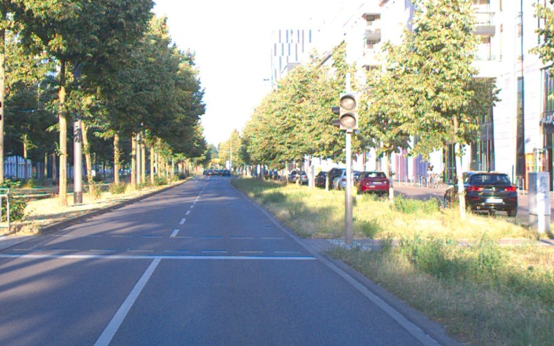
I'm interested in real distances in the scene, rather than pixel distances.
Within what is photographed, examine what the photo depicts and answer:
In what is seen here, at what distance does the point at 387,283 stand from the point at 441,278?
0.70 meters

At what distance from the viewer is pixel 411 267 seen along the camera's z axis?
571 inches

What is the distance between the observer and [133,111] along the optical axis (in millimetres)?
53880

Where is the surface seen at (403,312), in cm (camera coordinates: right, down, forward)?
(136, 145, 1044)

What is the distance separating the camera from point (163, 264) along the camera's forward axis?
15.7 meters

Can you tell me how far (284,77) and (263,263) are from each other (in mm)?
59133

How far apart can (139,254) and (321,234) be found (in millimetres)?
6178

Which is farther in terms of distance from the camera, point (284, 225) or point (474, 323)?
point (284, 225)

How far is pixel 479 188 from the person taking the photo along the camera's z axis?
30.6 m

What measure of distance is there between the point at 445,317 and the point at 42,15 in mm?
15296

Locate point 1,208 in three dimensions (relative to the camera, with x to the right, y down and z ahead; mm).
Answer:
(-6851, 853, 23455)

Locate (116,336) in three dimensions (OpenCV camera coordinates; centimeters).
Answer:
(-149, 144, 878)

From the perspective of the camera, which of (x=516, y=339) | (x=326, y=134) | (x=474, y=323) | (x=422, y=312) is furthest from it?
(x=326, y=134)

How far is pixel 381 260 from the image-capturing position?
51.6 feet

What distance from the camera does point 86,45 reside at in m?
32.3

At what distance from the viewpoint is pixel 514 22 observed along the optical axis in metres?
62.8

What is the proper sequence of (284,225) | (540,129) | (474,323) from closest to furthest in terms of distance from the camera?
(474,323) < (284,225) < (540,129)

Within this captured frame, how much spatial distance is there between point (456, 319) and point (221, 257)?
8.21 metres

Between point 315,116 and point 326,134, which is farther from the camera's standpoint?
point 315,116

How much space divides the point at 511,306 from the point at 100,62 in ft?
89.6

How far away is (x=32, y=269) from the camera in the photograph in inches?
581

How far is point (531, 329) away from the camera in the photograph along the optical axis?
8.50 m

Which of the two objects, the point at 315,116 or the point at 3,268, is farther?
the point at 315,116
